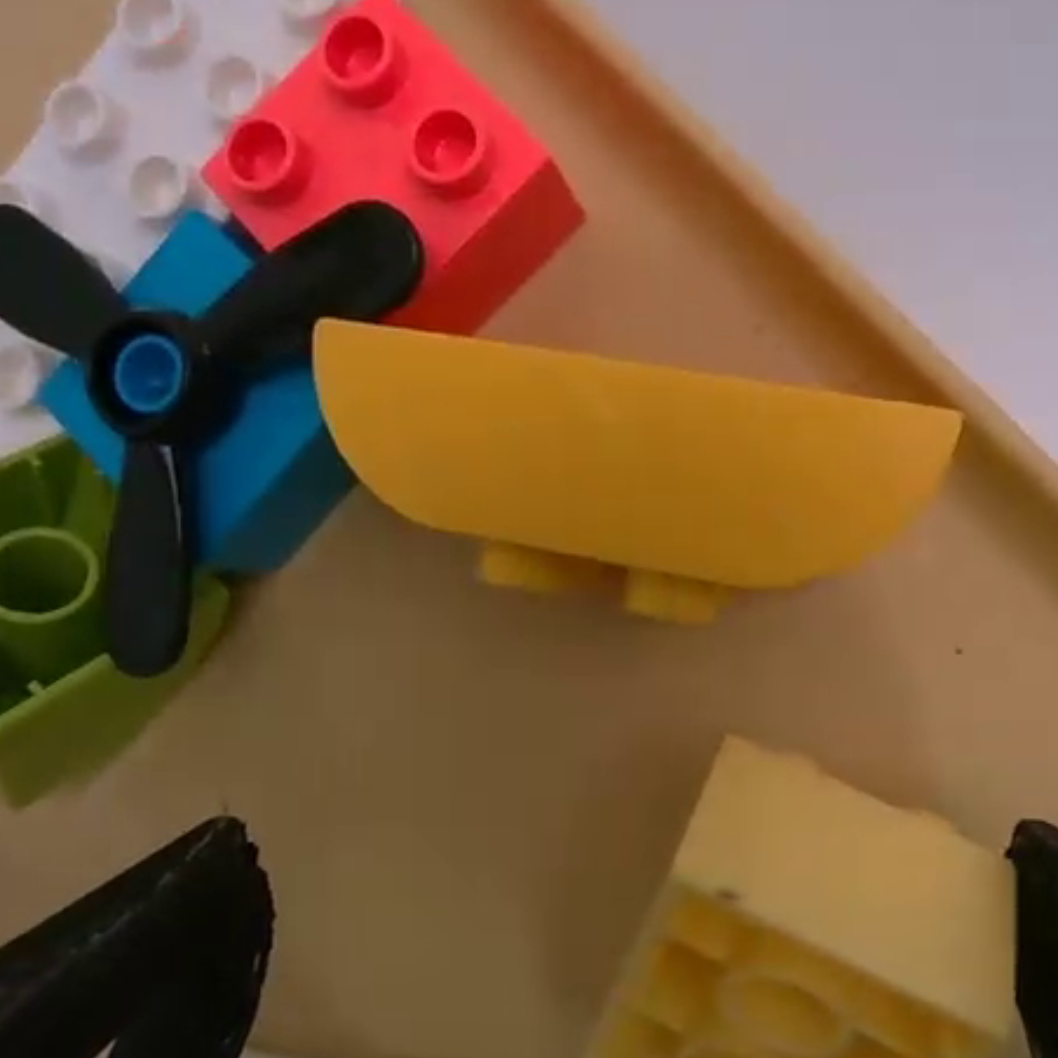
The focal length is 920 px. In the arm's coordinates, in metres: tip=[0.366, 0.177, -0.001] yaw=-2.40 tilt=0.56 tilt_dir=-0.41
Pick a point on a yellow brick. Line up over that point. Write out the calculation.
Yellow brick: pixel (822, 887)
Where the gripper would land: (670, 816)
Offset right in the image ≈ 0.020 m
Offset up in the image ≈ 0.003 m
Image right, in the arm's axes = (cos(yaw), sin(yaw)) = (cos(-2.40), sin(-2.40)) = (-0.737, -0.675)
Image up, in the arm's axes = (-sin(yaw), cos(yaw)) = (0.675, -0.737)
Move = offset right * image right + offset up * image up = 0.020 * (-0.737, -0.675) + 0.003 * (0.675, -0.737) = (-0.013, -0.016) m
Goal = tip + move = (0.366, 0.177) + (-0.013, -0.016) = (0.353, 0.161) m
Length of the move = sqrt((-0.013)^2 + (-0.016)^2) = 0.021 m
Lined up before the move (within 0.02 m)? 0.021 >= 0.02, so no
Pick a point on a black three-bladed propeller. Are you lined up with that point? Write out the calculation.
Black three-bladed propeller: pixel (156, 439)
Where the gripper would land: (670, 816)
Offset right in the image ≈ -0.053 m
Offset up in the image ≈ 0.047 m
Image right, in the arm's axes = (cos(yaw), sin(yaw)) = (cos(-2.40), sin(-2.40)) = (-0.737, -0.675)
Image up, in the arm's axes = (-sin(yaw), cos(yaw)) = (0.675, -0.737)
Move = offset right * image right + offset up * image up = -0.053 * (-0.737, -0.675) + 0.047 * (0.675, -0.737) = (0.071, 0.001) m
Goal = tip + move = (0.366, 0.177) + (0.071, 0.001) = (0.437, 0.178) m
Length of the move = sqrt(0.071^2 + 0.001^2) = 0.071 m
Lined up (within 0.02 m)? 0.071 >= 0.02, so no
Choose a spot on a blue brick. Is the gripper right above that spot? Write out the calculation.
Blue brick: pixel (273, 472)
Where the gripper would land: (670, 816)
Offset right in the image ≈ -0.043 m
Offset up in the image ≈ 0.043 m
Image right, in the arm's axes = (cos(yaw), sin(yaw)) = (cos(-2.40), sin(-2.40)) = (-0.737, -0.675)
Image up, in the arm's axes = (-sin(yaw), cos(yaw)) = (0.675, -0.737)
Move = offset right * image right + offset up * image up = -0.043 * (-0.737, -0.675) + 0.043 * (0.675, -0.737) = (0.061, -0.003) m
Goal = tip + move = (0.366, 0.177) + (0.061, -0.003) = (0.427, 0.174) m
Length of the move = sqrt(0.061^2 + (-0.003)^2) = 0.061 m
Lined up (within 0.02 m)? 0.061 >= 0.02, so no
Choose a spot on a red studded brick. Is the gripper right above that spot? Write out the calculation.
Red studded brick: pixel (414, 160)
Where the gripper would land: (670, 816)
Offset right in the image ≈ -0.023 m
Offset up in the image ≈ 0.078 m
Image right, in the arm's axes = (cos(yaw), sin(yaw)) = (cos(-2.40), sin(-2.40)) = (-0.737, -0.675)
Image up, in the arm's axes = (-sin(yaw), cos(yaw)) = (0.675, -0.737)
Move = offset right * image right + offset up * image up = -0.023 * (-0.737, -0.675) + 0.078 * (0.675, -0.737) = (0.070, -0.042) m
Goal = tip + move = (0.366, 0.177) + (0.070, -0.042) = (0.436, 0.135) m
Length of the move = sqrt(0.070^2 + (-0.042)^2) = 0.082 m
Lined up (within 0.02 m)? 0.082 >= 0.02, so no
